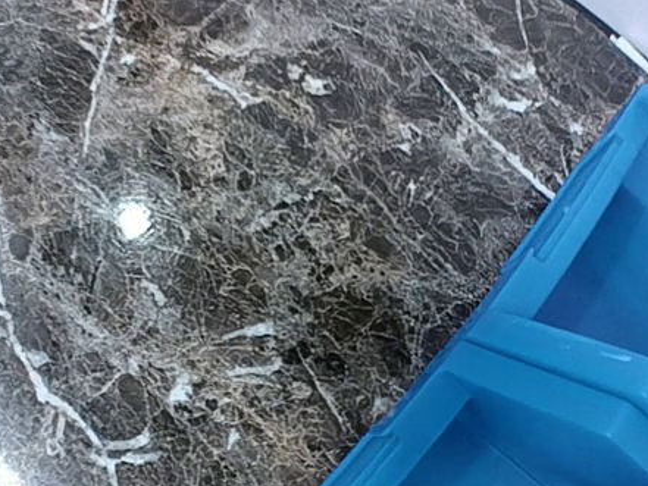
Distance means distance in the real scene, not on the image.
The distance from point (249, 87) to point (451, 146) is 108 mm.
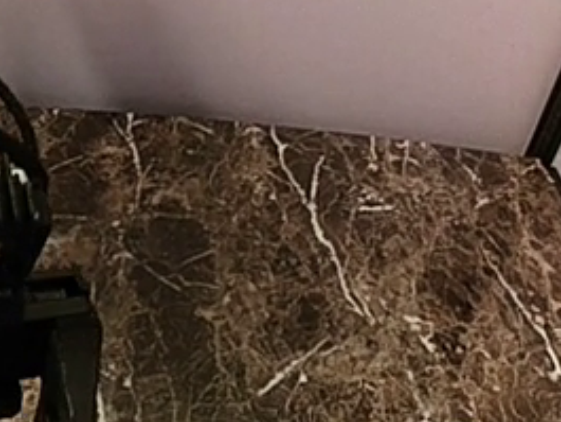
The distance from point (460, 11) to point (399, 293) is 356 mm.
